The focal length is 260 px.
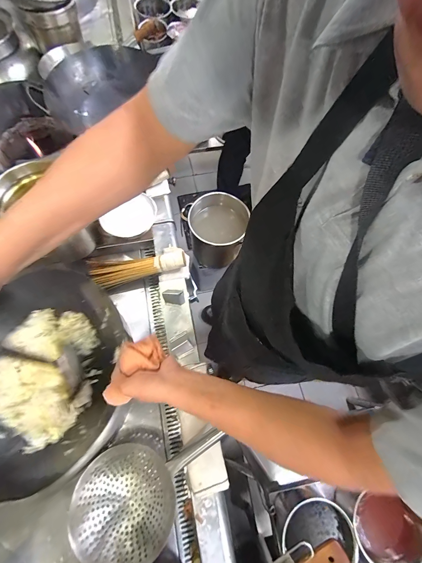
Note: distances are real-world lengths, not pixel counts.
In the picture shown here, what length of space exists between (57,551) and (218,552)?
37.8 centimetres

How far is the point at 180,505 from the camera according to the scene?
646mm

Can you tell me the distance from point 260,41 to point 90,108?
93.3cm

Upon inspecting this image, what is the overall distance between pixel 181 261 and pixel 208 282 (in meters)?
0.701

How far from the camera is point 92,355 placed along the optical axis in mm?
604

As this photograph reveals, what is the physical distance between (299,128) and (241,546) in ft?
4.797

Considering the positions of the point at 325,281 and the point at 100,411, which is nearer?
the point at 325,281

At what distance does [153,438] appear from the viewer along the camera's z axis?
0.694 meters

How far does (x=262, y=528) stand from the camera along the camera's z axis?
989 millimetres

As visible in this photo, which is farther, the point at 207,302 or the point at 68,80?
the point at 207,302

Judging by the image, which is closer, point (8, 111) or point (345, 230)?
point (345, 230)

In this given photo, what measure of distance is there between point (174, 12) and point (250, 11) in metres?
1.278

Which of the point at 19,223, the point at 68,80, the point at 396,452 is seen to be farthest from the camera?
the point at 68,80

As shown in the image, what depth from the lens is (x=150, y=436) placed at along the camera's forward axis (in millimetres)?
695

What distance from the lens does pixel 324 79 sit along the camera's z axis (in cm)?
18.9

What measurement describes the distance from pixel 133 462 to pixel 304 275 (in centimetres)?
67.4

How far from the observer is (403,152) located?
0.153m

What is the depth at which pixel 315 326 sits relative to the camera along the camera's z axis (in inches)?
10.92

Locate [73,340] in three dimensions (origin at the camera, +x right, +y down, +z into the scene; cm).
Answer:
(-33.3, 14.4, 62.1)

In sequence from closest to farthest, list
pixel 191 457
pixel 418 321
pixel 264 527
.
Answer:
1. pixel 418 321
2. pixel 191 457
3. pixel 264 527

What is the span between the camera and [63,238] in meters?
0.300

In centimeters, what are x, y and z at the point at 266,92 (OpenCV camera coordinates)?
(5.1, -17.5, 23.7)

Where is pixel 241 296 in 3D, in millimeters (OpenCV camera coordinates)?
(54, 26, 445)
